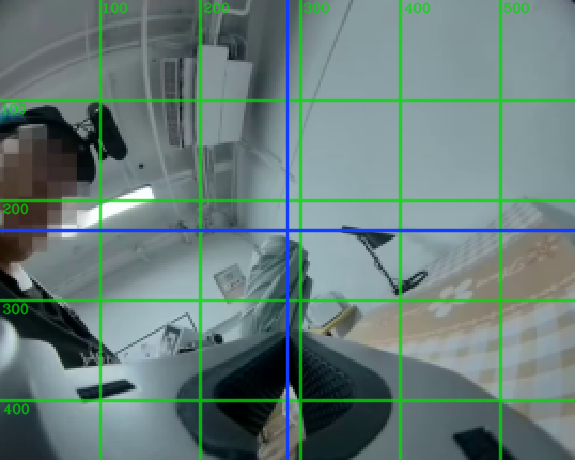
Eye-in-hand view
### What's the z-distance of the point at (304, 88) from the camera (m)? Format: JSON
{"result_m": 1.239}

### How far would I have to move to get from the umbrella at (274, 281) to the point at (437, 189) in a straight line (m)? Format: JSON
{"result_m": 1.066}

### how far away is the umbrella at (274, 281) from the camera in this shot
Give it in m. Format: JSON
{"result_m": 0.199}

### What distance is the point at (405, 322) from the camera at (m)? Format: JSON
{"result_m": 0.525}

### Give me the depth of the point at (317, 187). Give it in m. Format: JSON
{"result_m": 1.560}

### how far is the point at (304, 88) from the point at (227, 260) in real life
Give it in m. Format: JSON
{"result_m": 2.744}

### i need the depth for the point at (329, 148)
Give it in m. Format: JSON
{"result_m": 1.306}

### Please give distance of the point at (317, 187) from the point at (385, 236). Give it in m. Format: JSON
{"result_m": 0.830}

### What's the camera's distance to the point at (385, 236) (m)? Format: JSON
{"result_m": 0.892}

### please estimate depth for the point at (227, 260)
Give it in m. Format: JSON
{"result_m": 3.014}

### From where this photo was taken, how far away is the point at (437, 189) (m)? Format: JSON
{"result_m": 0.788}

